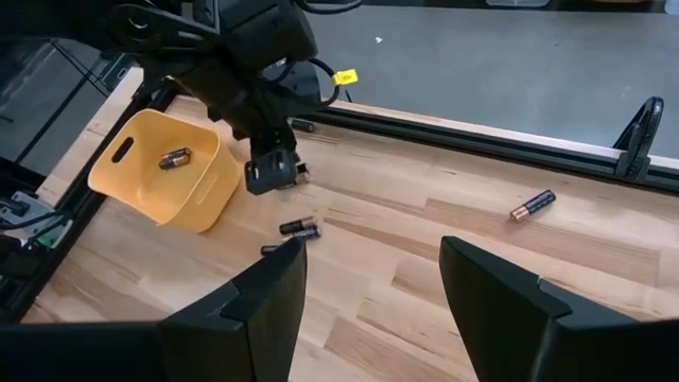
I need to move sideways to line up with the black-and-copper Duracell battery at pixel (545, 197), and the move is 8 in right.
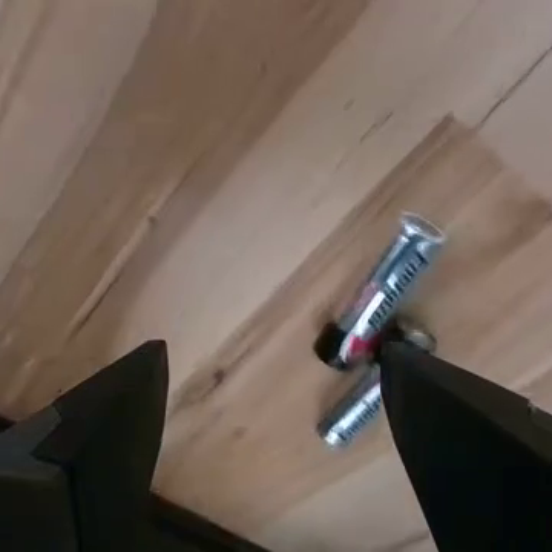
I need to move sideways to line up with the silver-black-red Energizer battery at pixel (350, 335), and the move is 1 in right.
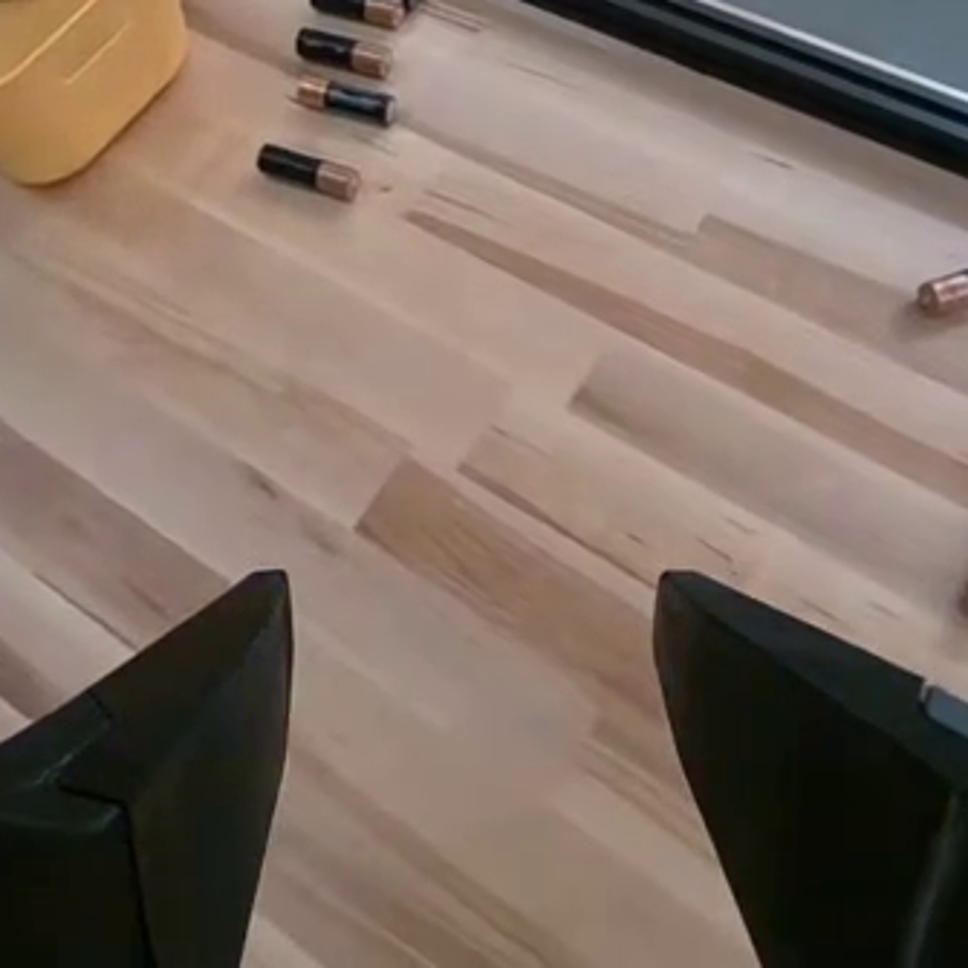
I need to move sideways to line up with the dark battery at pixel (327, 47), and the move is 2 in left.
